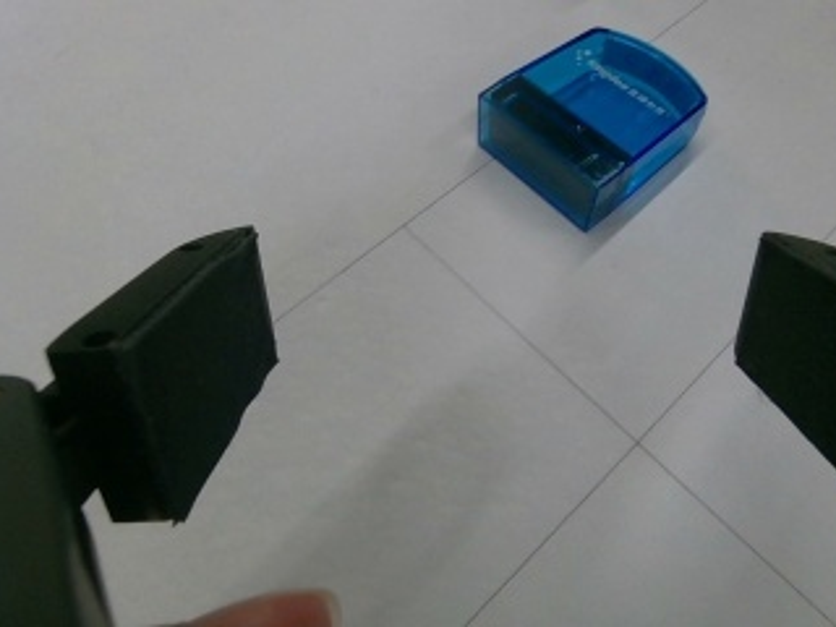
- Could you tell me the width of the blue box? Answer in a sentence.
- Width-wise, the blue box comes in at 2.4 in.
